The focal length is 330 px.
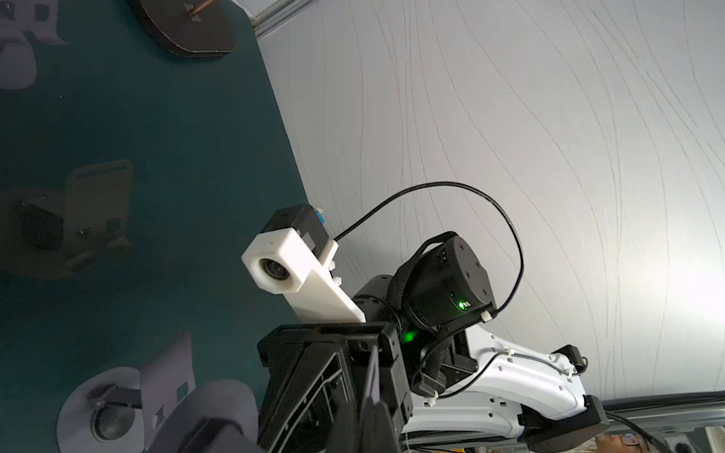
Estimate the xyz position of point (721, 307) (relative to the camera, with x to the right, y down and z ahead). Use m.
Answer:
(0.651, 0.138, 0.583)

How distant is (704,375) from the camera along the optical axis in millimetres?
599

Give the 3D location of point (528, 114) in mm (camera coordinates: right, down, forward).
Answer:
(333, -211, 661)

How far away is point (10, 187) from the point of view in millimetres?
290

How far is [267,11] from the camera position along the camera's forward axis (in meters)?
0.800

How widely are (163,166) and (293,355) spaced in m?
0.346

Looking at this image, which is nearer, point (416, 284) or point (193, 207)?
point (416, 284)

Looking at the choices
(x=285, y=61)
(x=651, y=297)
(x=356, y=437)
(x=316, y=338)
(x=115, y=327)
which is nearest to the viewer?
(x=356, y=437)

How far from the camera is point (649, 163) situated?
602 millimetres

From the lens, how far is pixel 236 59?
2.217 feet

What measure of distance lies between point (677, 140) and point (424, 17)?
1.730 feet

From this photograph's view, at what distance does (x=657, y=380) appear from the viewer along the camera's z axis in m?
0.624

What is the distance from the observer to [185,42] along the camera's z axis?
0.520m

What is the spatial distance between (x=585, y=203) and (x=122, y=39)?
0.800 meters

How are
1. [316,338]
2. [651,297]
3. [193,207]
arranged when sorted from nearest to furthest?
1. [316,338]
2. [193,207]
3. [651,297]

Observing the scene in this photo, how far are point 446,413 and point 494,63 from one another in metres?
0.616

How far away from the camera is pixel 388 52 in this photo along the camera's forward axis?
29.21 inches

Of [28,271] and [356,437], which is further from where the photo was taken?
[28,271]

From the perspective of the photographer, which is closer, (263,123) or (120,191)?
(120,191)

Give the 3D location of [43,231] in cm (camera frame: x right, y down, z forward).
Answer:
(-28.6, 0.5, 29.8)

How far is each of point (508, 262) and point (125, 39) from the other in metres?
0.737

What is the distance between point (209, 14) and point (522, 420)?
787 millimetres

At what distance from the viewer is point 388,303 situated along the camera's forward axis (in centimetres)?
28.2
